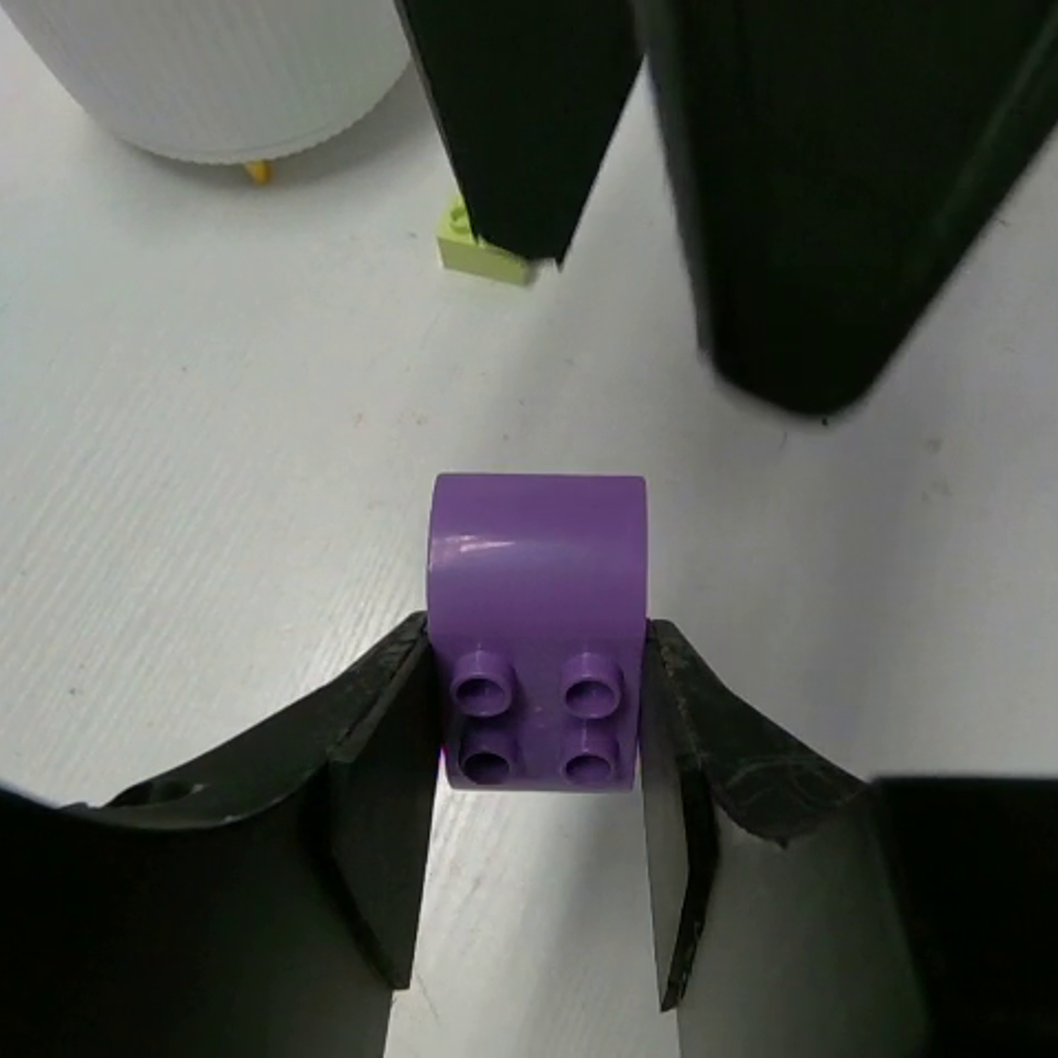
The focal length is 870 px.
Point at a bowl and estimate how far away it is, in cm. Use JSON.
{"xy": [217, 78], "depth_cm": 27.6}
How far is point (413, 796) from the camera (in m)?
0.119
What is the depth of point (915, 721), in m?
0.276
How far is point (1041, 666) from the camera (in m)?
0.281
